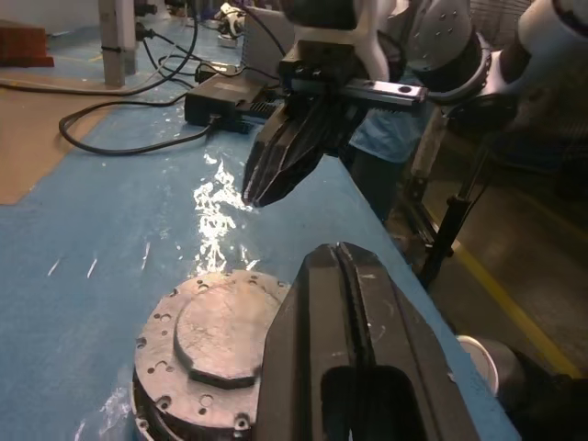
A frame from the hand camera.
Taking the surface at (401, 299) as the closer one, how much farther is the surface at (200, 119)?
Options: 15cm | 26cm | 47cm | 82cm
47cm
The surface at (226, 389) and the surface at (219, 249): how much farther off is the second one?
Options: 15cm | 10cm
15cm
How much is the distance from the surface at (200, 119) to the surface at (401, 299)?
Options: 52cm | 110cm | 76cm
52cm
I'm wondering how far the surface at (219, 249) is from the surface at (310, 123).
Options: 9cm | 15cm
15cm
